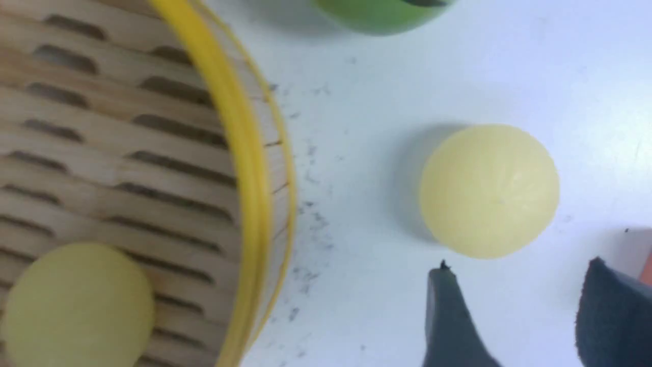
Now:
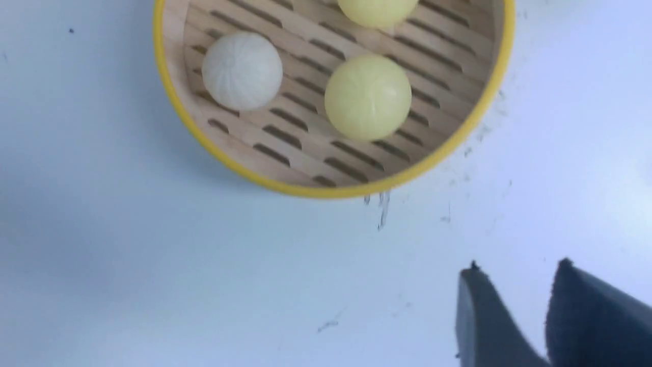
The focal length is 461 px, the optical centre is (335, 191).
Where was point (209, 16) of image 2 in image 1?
out of view
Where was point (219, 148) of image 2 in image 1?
out of view
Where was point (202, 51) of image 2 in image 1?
out of view
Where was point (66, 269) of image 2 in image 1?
out of view
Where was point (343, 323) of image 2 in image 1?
out of view
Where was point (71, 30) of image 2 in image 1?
out of view
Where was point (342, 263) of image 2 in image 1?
out of view
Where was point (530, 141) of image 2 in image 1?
[380, 283]
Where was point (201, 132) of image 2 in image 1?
out of view
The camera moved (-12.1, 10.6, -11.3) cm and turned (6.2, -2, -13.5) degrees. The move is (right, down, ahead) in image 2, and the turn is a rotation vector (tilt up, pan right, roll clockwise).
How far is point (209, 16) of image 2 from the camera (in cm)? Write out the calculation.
In image 1: out of view, so can't triangulate
Depth by eye ≈ 32.6 cm
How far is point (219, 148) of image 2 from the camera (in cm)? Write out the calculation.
In image 1: out of view, so can't triangulate
Depth by eye ≈ 29.4 cm
